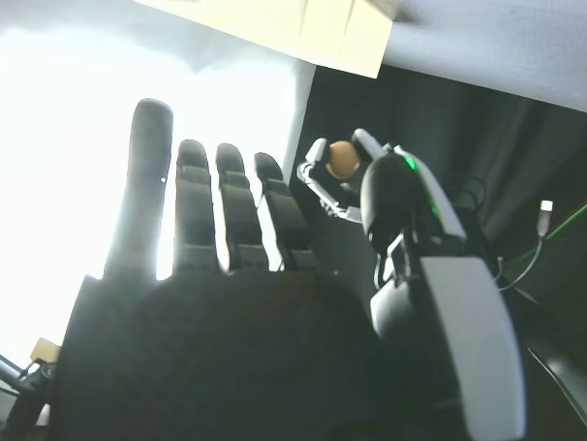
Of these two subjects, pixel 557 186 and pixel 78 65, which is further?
pixel 557 186

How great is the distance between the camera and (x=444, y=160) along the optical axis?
106.4 centimetres

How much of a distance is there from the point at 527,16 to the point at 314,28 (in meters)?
0.234

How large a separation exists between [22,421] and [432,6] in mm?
857

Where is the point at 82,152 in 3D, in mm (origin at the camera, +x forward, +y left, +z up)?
(650, 413, 133)

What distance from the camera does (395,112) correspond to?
1.140 m

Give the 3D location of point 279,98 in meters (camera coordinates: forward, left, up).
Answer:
(0.947, 0.039, 0.348)

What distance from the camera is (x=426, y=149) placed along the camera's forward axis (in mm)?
1094

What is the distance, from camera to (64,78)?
59.6 cm

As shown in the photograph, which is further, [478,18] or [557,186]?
[557,186]

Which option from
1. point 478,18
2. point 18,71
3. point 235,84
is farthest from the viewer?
point 235,84

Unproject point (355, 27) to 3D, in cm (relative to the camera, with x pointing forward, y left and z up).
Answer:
(45.7, -8.7, 26.8)

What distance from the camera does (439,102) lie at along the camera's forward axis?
1050 millimetres

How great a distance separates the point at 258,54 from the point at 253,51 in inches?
0.73

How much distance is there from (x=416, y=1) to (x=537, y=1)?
149 mm

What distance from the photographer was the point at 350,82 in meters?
1.105

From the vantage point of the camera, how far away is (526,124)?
2.983 feet

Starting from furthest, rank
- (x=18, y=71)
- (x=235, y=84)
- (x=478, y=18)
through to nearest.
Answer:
(x=235, y=84) > (x=18, y=71) > (x=478, y=18)

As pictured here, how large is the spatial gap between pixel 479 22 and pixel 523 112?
0.660m

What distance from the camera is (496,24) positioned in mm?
401

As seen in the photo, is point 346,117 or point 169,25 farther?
point 346,117

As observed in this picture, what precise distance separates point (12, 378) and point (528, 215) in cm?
127.4

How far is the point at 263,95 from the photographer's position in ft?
2.974
